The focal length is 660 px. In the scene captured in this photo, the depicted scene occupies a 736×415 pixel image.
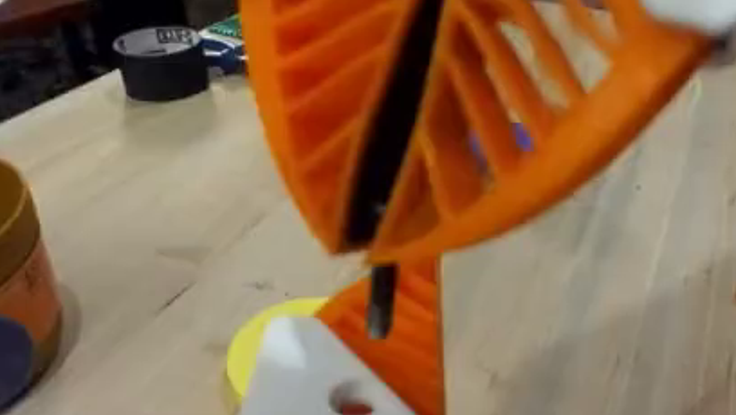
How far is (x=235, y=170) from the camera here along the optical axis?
58.1 centimetres

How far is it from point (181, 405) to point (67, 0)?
48.54 inches

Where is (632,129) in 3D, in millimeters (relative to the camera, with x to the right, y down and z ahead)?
(43, -13, 104)

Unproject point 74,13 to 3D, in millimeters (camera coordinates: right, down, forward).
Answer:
(-573, -381, 1389)

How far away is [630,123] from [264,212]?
440mm

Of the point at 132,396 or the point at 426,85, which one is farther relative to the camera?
the point at 132,396

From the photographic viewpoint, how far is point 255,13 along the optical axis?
0.135 metres

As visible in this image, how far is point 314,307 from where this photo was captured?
15.94 inches

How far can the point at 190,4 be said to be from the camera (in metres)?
2.664

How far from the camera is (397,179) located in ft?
0.394

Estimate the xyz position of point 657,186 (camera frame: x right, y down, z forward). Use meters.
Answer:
(0.241, -0.018, 0.527)

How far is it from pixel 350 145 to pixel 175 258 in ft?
1.238

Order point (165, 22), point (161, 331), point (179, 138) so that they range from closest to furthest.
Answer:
point (161, 331) → point (179, 138) → point (165, 22)

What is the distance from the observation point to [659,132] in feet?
1.987

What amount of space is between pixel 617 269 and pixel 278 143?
366mm

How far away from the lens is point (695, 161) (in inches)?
22.00

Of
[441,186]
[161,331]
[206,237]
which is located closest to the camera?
[441,186]

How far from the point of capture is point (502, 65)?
0.109 metres

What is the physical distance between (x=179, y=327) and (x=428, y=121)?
0.340m

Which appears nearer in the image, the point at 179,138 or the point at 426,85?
the point at 426,85

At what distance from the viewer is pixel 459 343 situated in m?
0.391

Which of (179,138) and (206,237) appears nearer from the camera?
(206,237)
